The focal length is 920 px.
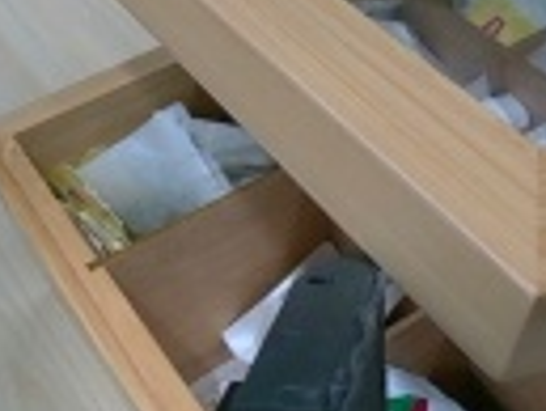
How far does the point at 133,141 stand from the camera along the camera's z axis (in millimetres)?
285

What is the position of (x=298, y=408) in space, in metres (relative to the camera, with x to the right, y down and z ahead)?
(0.002, 0.015, 0.070)

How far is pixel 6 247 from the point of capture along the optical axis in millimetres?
379

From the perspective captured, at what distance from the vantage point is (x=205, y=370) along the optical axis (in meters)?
0.30

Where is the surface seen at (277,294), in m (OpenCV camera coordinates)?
(0.002, 0.027, 0.285)

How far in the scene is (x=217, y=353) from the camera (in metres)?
0.30

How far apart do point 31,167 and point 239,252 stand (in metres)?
0.07

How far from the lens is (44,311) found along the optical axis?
351 mm

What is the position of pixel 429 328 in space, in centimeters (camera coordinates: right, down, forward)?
(3.9, 3.0, 22.4)

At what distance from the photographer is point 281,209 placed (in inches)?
10.87

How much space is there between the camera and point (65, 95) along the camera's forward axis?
12.31 inches

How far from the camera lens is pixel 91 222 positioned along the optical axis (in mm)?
283

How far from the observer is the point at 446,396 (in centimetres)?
23.0
